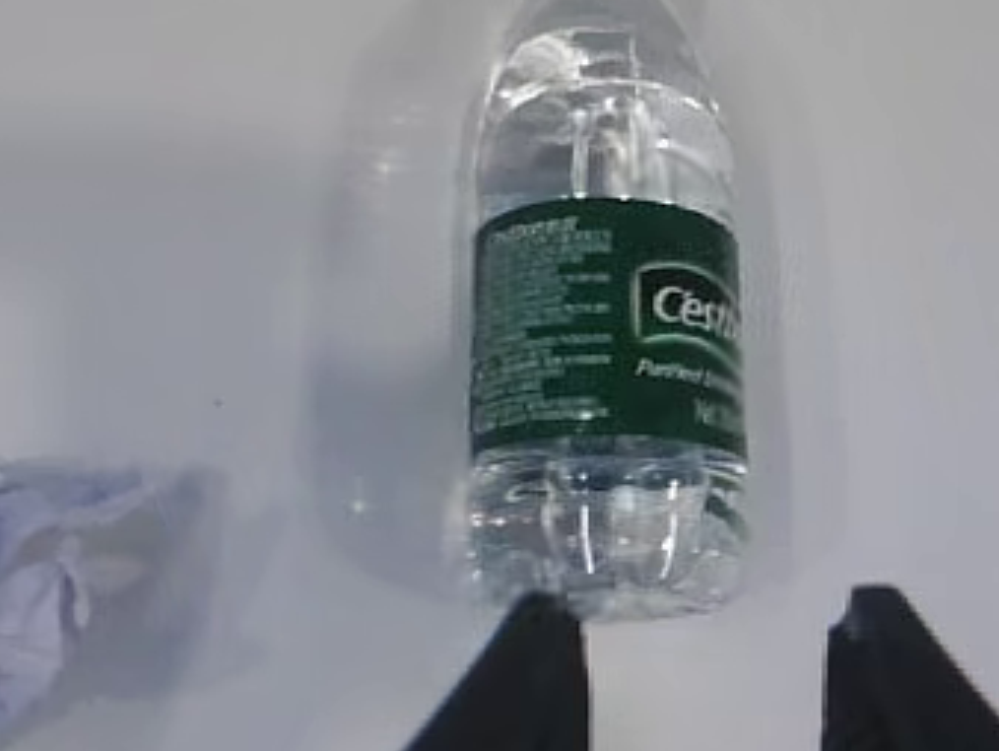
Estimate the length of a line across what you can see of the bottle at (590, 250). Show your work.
Actual size ≈ 5.7 cm
Edges: (475, 248), (735, 253)
Size in the image = √((735 − 475)² + (253 − 248)²) = 260 px
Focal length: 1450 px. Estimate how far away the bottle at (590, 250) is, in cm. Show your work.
Depth = focal length × actual size ÷ size in the image = 1450 × 5.7 ÷ 260 = 31.8 cm
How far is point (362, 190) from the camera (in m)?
0.360
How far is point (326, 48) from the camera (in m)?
0.371
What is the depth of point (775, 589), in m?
0.346
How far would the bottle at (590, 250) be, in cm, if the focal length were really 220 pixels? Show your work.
Depth = focal length × actual size ÷ size in the image = 220 × 5.7 ÷ 260 = 4.8 cm
